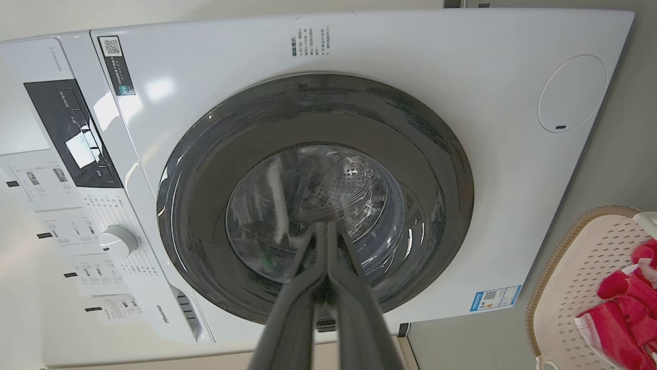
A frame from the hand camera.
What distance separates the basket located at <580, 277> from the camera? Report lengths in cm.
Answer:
43.5
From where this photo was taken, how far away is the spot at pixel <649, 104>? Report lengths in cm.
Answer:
40.0
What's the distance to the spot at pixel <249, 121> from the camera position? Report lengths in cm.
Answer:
38.0
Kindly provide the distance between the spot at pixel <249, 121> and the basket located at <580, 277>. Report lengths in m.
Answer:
0.541
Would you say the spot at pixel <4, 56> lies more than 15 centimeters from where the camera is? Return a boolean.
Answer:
true
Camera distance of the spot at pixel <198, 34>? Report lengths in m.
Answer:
0.373
